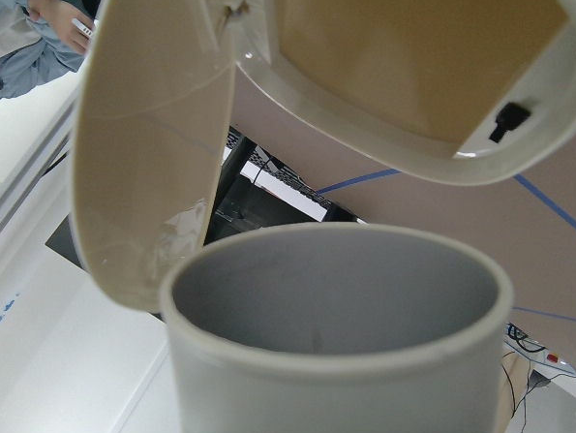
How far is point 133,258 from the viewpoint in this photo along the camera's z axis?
0.124m

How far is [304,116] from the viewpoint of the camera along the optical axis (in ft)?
0.693

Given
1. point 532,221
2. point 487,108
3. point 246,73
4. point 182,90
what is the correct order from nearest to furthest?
point 182,90 < point 487,108 < point 246,73 < point 532,221

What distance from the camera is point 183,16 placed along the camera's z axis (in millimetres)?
136

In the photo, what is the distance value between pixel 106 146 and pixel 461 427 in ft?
0.323

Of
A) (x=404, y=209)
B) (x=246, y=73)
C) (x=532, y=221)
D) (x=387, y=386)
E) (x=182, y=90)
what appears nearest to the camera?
(x=387, y=386)

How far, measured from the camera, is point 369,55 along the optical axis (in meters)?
0.190

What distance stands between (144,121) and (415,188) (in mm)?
492

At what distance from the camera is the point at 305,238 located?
0.151 metres

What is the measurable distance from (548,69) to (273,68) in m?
0.114

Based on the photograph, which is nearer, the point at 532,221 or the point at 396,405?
the point at 396,405

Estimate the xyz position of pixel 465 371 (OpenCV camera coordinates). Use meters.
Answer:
(0.036, 0.032, 0.090)

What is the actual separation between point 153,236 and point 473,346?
0.303 feet

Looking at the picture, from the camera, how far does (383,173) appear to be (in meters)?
0.585

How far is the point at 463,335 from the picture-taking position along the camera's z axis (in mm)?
94

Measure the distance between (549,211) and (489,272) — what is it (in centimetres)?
35.3

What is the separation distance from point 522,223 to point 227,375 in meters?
0.494

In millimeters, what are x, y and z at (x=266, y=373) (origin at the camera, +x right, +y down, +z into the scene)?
(-4, 27, 77)

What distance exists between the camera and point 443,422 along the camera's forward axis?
8.6 centimetres

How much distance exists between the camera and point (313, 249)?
0.151 meters

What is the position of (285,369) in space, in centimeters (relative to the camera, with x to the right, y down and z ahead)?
(0.0, 2.6, 7.6)

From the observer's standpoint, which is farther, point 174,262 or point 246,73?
point 246,73
